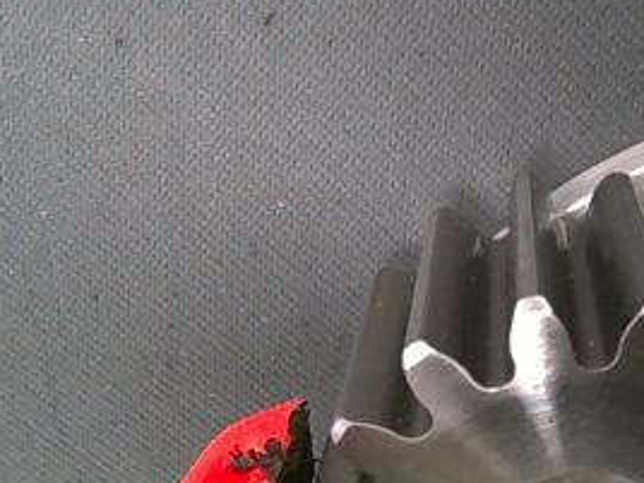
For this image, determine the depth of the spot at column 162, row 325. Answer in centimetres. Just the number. 12.8
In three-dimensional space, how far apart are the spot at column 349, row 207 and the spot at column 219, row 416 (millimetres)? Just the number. 36
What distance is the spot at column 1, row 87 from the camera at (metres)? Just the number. 0.119
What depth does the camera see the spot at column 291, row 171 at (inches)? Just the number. 4.6
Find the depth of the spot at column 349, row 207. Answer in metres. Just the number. 0.117
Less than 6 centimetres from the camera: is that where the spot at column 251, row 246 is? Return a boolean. false
